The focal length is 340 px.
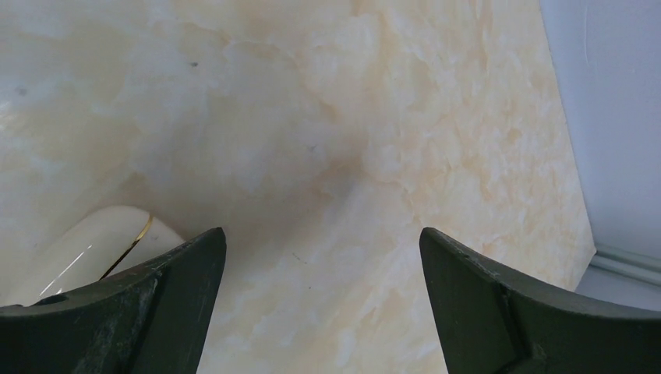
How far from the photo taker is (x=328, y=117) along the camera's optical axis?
0.571 feet

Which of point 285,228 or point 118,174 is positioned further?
point 285,228

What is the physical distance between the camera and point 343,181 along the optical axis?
18.6cm

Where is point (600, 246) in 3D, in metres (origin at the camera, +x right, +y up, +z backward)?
(0.384, -0.082, -0.474)

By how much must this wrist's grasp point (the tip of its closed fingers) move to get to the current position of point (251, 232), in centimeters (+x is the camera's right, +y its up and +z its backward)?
(-3.4, 0.0, -1.2)

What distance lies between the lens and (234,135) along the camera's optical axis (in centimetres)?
14.8

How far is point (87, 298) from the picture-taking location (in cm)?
7.3

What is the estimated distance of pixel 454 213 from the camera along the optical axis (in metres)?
0.249

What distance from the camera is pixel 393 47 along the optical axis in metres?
0.190

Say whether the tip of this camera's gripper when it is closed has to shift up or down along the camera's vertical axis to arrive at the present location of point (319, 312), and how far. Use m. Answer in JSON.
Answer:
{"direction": "down", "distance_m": 0.050}

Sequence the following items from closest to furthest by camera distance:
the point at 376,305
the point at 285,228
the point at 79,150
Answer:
the point at 79,150, the point at 285,228, the point at 376,305

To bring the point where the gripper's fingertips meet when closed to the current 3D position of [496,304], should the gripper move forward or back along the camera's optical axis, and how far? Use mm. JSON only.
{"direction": "back", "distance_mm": 67}

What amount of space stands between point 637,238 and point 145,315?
1.828 ft

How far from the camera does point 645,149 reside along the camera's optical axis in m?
0.332

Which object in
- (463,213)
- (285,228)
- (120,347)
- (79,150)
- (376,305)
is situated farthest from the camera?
(463,213)

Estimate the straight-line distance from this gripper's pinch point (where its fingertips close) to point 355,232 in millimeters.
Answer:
53

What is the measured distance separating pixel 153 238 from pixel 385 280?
144 millimetres

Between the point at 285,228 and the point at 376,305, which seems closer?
the point at 285,228

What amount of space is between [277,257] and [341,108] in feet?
0.274

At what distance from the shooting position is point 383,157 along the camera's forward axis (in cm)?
20.0

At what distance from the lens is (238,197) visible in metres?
0.154

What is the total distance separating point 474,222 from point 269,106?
192 mm

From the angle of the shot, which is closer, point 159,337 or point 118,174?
point 159,337

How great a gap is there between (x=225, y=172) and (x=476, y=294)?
11.0cm

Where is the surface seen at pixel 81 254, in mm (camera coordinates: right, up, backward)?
(-86, -22, -115)

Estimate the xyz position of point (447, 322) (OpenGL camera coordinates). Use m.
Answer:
(0.040, -0.046, -0.115)

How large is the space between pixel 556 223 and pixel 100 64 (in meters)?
0.412
